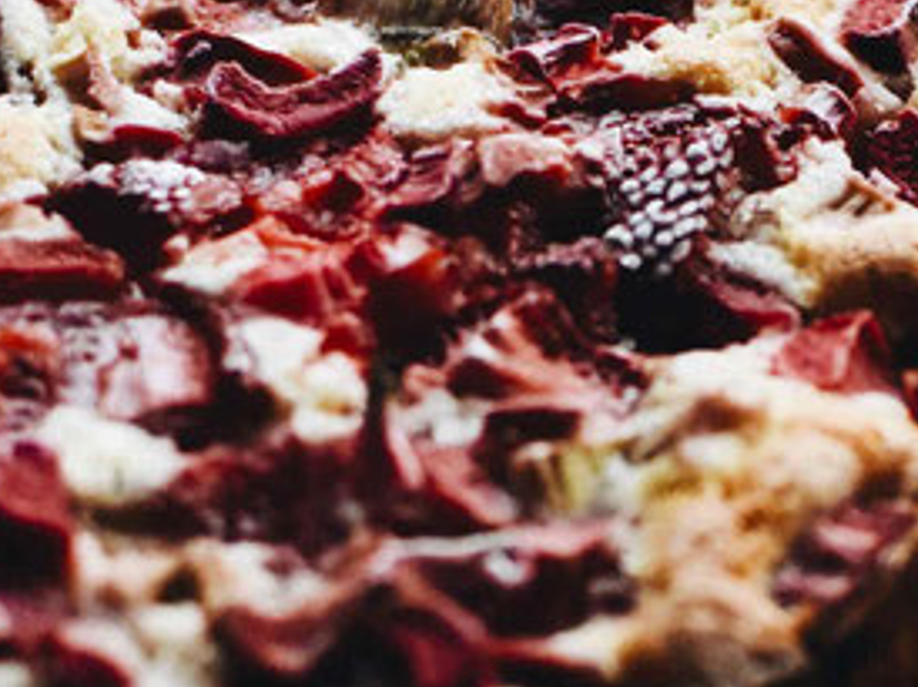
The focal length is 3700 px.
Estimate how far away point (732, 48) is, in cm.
39.6
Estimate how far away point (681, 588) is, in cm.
33.8
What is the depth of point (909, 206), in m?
0.381
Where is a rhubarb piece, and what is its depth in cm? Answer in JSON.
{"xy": [293, 102], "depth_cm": 39.1}
